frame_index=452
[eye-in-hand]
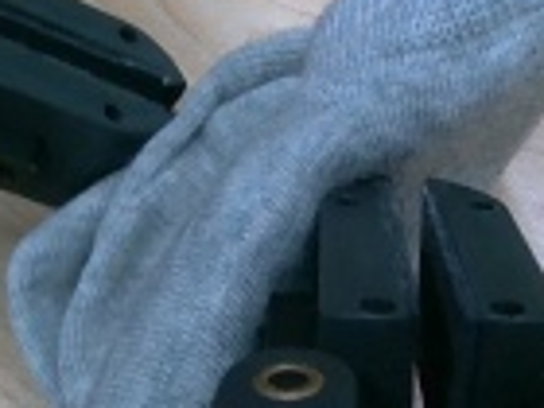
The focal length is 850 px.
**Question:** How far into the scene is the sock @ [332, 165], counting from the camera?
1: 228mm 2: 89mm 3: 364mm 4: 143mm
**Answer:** 2

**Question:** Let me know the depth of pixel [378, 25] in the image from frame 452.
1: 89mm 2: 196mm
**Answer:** 1

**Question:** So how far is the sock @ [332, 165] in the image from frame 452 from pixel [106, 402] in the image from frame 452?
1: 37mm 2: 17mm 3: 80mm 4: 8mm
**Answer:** 1

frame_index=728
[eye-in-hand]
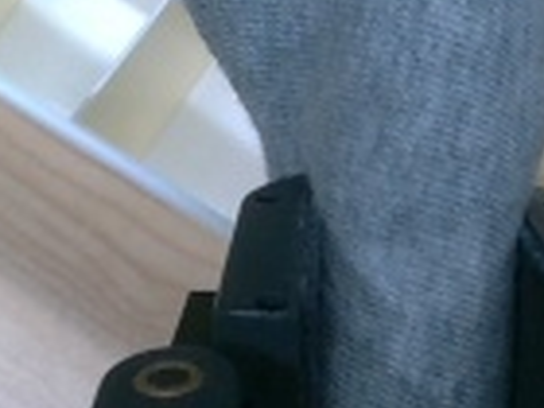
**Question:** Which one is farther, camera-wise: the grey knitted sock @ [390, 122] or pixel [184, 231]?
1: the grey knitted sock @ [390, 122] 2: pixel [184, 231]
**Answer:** 2

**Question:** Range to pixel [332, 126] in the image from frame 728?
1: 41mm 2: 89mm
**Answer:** 2

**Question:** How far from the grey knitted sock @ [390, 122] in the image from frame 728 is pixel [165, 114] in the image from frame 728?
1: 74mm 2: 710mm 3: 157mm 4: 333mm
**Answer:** 3

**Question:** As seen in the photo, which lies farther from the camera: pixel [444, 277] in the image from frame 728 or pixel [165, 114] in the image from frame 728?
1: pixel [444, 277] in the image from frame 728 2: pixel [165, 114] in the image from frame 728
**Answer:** 2

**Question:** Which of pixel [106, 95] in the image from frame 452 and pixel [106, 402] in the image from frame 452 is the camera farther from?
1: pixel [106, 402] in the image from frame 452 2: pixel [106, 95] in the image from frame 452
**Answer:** 2

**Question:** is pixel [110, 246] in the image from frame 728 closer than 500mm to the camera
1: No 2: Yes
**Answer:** 2

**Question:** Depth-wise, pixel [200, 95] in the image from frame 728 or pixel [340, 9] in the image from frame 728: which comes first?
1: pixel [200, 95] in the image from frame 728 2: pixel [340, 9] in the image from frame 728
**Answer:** 2

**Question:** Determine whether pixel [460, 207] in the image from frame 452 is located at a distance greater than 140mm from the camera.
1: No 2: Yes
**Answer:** 1

